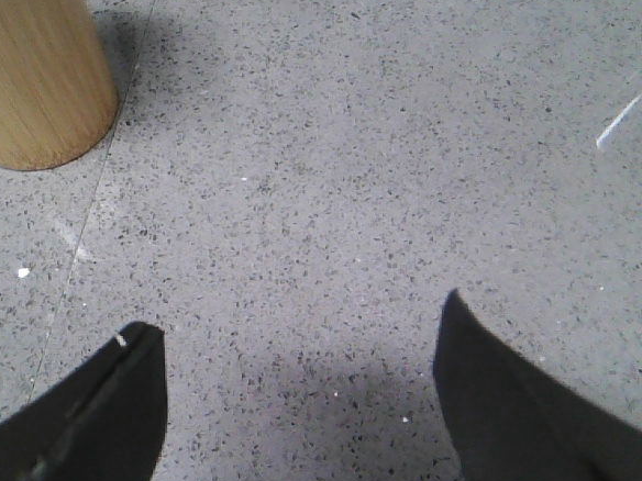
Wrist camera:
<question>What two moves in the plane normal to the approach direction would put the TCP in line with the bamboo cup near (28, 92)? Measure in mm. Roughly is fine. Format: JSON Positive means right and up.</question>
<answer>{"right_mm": -114, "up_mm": 36}</answer>
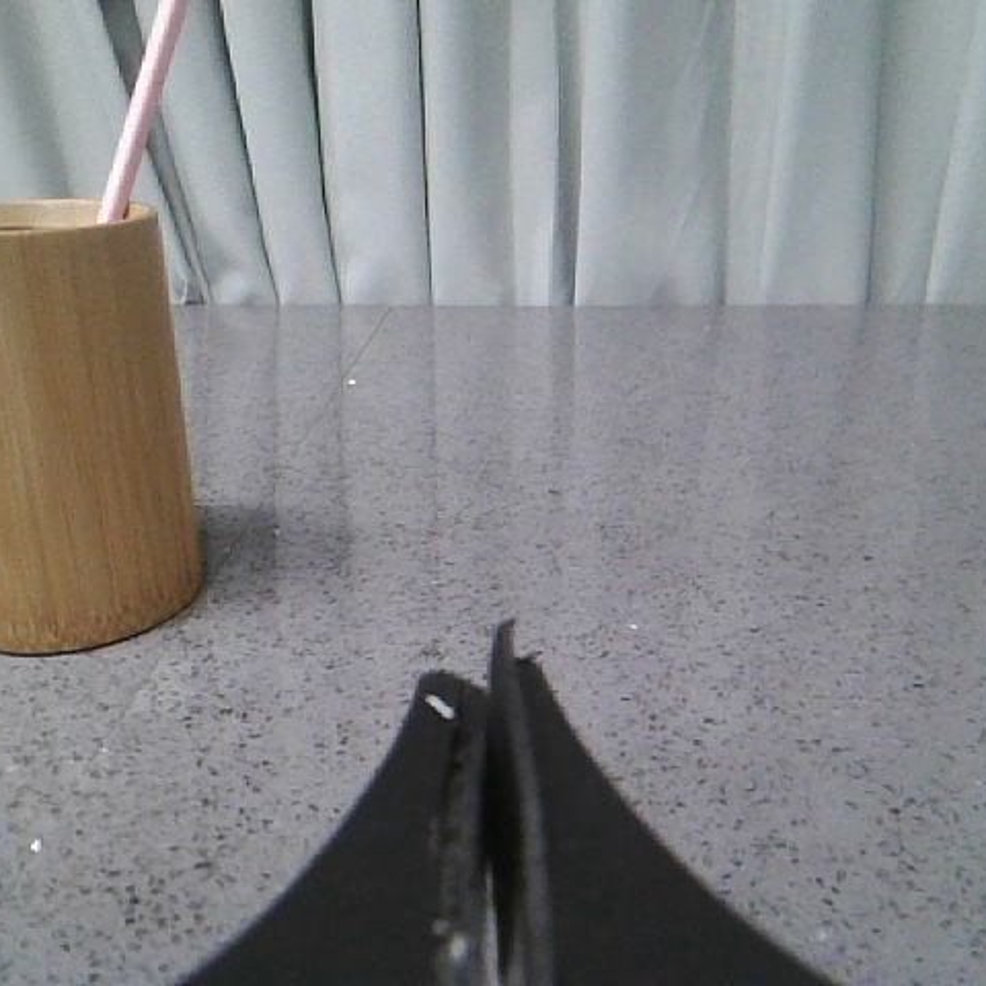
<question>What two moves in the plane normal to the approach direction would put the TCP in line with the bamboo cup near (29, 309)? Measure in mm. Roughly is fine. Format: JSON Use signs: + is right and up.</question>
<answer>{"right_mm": -125, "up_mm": 13}</answer>
